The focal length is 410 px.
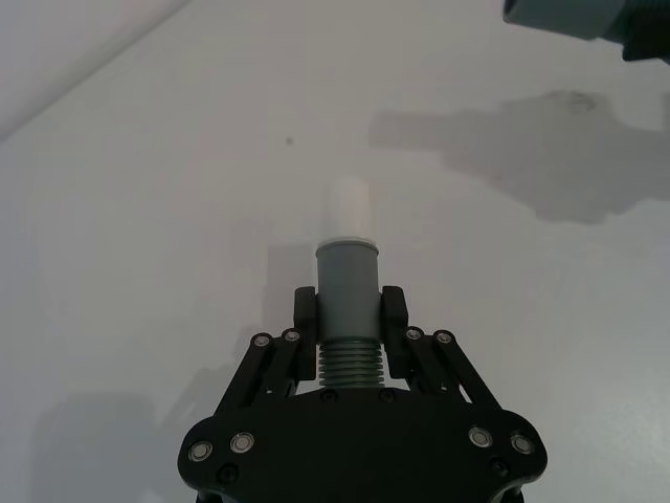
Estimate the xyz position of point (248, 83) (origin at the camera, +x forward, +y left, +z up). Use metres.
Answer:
(0.271, 0.056, 0.112)

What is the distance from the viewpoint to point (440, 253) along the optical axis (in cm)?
22.3

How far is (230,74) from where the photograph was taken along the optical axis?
0.275 meters

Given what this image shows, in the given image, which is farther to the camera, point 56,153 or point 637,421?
point 56,153

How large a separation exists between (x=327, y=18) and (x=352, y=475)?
1.000 ft

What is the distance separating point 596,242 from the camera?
8.90 inches

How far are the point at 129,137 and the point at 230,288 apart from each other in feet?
0.401

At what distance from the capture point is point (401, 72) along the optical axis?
27.8 cm

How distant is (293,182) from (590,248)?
0.556 feet

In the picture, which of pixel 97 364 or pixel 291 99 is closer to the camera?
pixel 97 364

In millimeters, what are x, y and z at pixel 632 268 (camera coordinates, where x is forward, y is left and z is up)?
(220, -162, -8)

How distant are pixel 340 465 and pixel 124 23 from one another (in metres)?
0.333

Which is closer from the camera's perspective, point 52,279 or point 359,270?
point 359,270

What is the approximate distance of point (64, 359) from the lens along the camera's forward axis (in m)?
0.200

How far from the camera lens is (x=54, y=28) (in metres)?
0.271

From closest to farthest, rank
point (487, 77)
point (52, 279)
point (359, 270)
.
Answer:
point (359, 270) → point (52, 279) → point (487, 77)

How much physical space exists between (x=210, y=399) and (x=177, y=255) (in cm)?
7.8

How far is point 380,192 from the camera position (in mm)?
238

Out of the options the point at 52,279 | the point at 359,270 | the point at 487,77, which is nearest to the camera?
the point at 359,270

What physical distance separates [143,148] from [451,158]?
0.187 metres

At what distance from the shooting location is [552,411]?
0.192 m

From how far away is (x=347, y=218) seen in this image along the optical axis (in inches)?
6.70

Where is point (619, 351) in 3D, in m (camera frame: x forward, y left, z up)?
(0.202, -0.142, -0.049)
